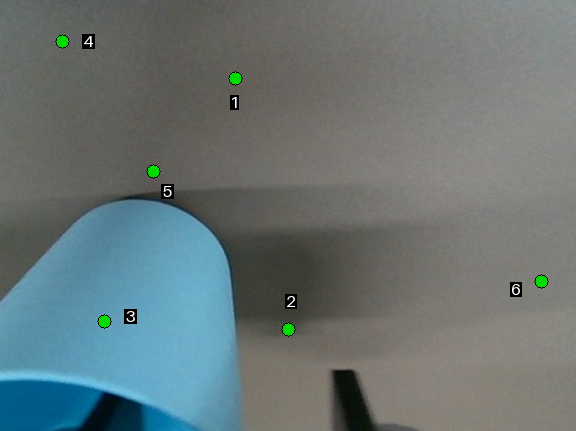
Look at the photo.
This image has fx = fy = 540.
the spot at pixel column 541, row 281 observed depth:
193 millimetres
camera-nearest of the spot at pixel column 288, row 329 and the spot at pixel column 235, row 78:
The spot at pixel column 235, row 78
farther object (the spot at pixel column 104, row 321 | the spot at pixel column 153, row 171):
The spot at pixel column 153, row 171
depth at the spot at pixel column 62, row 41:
145 millimetres
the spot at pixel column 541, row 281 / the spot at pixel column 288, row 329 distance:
93 millimetres
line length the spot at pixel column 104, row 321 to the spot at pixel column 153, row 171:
63 millimetres
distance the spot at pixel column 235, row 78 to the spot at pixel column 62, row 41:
49 millimetres
